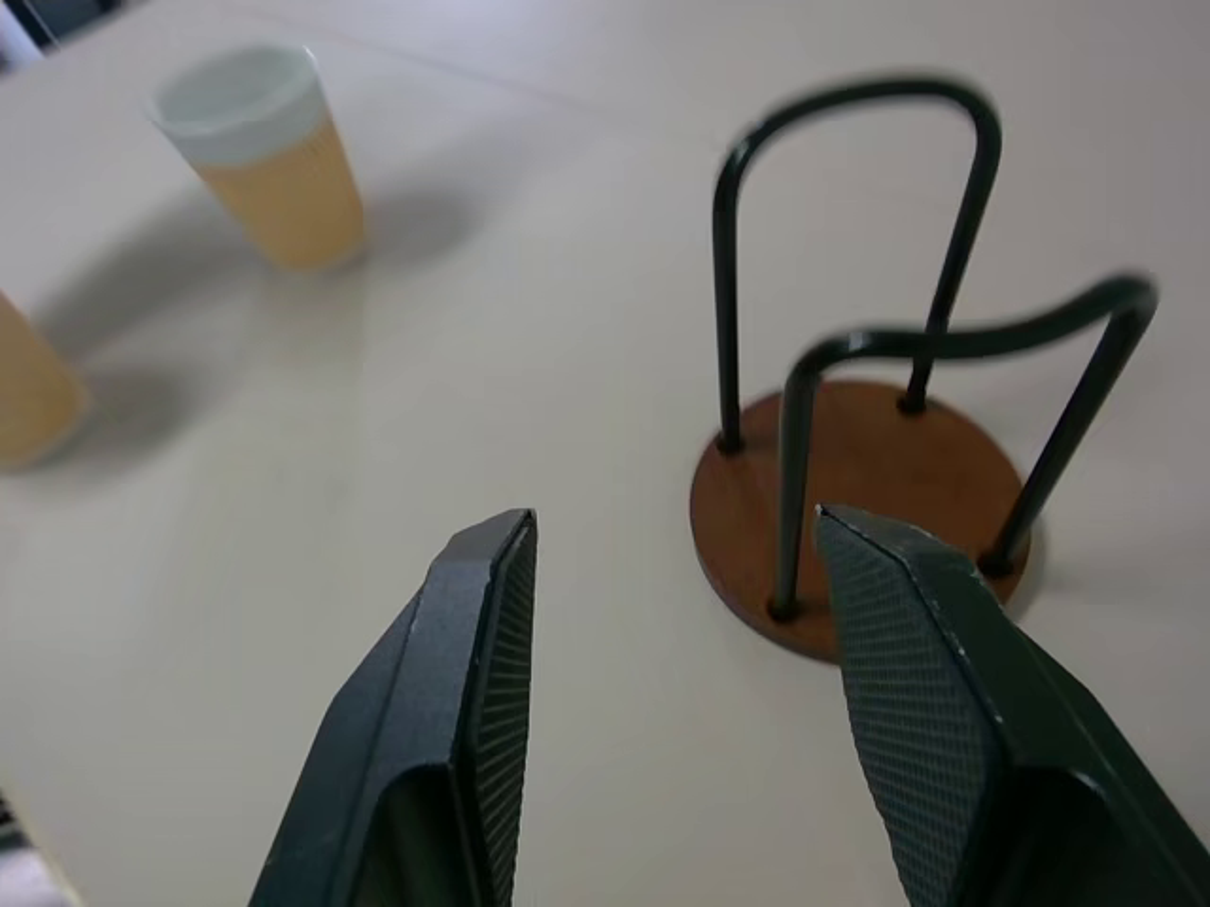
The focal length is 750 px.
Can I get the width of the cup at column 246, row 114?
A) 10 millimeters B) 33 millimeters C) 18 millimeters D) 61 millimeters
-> D
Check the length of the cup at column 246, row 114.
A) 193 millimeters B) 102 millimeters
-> B
